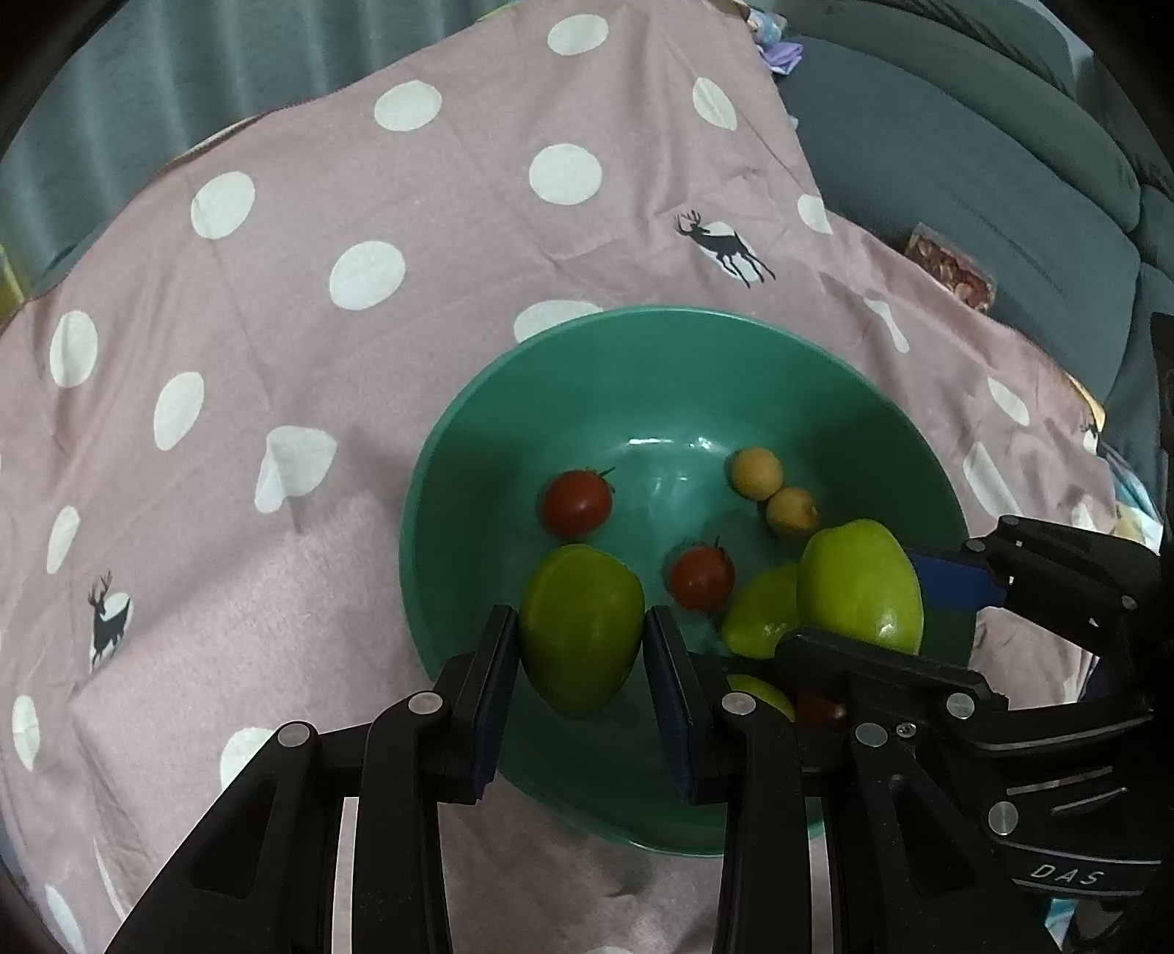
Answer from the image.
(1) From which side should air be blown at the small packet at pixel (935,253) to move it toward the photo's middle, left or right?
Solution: right
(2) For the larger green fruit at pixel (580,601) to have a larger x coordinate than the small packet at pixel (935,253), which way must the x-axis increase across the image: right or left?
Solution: left
